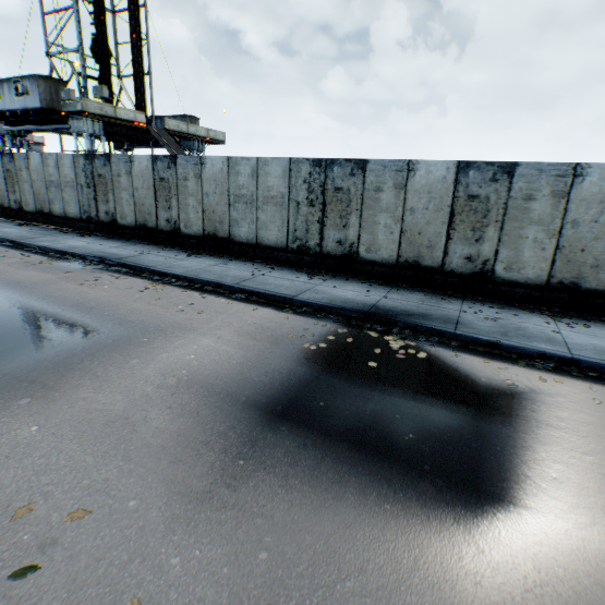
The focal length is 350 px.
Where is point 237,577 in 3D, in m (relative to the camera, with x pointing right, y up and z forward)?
(-0.48, -2.02, 2.67)

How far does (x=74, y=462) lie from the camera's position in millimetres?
3634

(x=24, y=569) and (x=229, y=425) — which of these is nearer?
(x=24, y=569)

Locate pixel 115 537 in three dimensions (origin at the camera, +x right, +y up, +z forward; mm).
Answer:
(-1505, -1886, 2918)

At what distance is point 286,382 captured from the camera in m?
5.23

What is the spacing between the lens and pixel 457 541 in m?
2.99

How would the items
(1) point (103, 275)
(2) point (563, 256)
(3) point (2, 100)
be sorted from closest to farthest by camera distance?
1. (2) point (563, 256)
2. (1) point (103, 275)
3. (3) point (2, 100)

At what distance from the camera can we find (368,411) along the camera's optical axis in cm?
463

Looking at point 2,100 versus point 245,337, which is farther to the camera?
point 2,100

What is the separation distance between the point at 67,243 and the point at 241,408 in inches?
499

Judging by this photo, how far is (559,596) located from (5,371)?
268 inches

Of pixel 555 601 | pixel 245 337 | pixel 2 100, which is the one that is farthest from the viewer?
pixel 2 100

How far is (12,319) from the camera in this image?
693cm

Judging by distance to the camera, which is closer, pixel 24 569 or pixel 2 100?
pixel 24 569

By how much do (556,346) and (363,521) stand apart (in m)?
5.46

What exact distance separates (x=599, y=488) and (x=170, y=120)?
103 feet

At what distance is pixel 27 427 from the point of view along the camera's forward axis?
4.09 m

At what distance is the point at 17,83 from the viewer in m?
21.8

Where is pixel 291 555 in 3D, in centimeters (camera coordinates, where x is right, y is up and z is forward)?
(-8, -199, 283)

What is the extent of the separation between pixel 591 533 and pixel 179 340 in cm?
596

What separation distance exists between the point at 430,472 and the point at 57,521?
11.3 feet

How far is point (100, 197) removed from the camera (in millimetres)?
15327

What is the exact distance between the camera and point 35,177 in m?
17.2
